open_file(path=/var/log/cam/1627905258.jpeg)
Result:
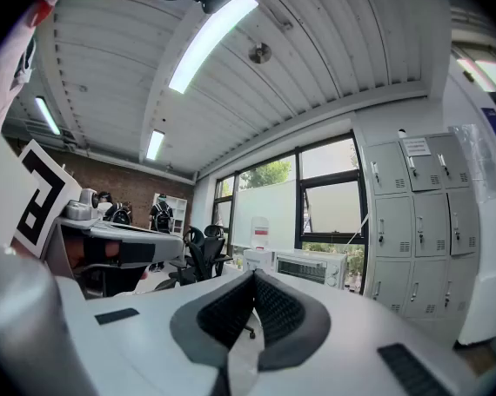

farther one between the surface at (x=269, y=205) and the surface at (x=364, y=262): surface at (x=269, y=205)
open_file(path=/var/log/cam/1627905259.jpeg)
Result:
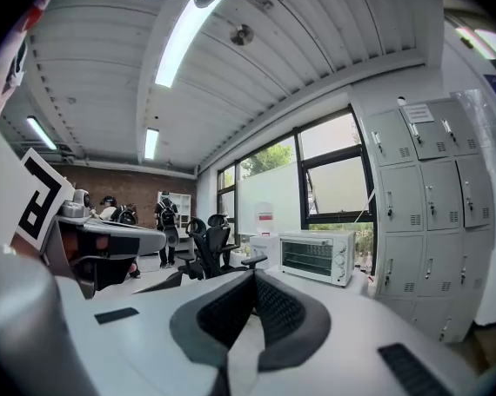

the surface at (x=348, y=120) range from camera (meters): 1.39
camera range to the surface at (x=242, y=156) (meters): 3.09
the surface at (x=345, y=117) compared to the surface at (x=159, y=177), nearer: surface at (x=345, y=117)
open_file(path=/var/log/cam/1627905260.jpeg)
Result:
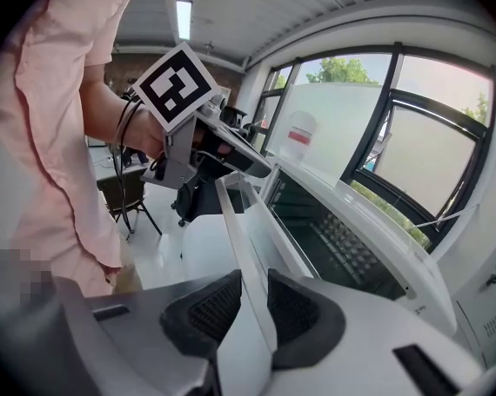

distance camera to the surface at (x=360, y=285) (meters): 0.24
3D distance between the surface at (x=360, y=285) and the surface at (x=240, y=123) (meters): 1.27
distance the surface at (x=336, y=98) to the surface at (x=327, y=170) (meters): 0.88
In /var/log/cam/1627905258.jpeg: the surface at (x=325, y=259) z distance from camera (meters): 0.58
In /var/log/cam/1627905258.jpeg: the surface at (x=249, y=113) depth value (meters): 1.90
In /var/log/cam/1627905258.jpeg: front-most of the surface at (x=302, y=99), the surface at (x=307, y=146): surface at (x=302, y=99)
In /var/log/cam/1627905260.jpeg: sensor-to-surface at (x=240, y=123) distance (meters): 1.07
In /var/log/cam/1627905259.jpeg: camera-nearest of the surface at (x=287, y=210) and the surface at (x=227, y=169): surface at (x=287, y=210)
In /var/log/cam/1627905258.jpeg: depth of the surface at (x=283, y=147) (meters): 2.19
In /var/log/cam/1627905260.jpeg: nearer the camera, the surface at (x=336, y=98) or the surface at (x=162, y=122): surface at (x=162, y=122)
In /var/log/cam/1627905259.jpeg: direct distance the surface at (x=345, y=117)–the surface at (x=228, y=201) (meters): 3.01
